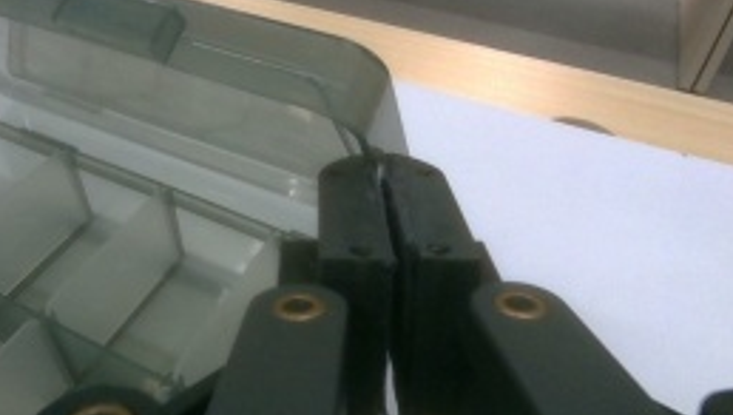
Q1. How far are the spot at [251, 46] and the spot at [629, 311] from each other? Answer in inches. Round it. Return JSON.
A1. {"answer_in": 8}

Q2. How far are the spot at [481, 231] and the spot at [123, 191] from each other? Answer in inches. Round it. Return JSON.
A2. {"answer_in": 6}

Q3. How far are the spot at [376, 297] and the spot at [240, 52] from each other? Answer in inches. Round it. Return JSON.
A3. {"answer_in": 2}

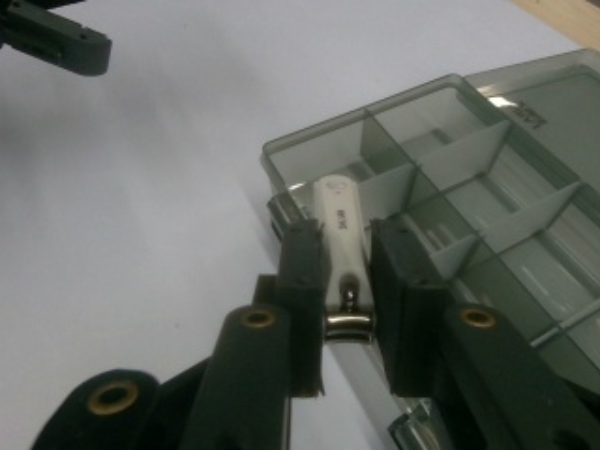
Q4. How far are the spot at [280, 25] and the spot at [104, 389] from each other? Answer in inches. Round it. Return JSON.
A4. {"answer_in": 14}

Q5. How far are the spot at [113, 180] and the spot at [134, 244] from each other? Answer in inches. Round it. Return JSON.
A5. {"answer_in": 2}

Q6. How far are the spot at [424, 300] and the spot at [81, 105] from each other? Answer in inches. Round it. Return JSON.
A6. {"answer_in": 12}

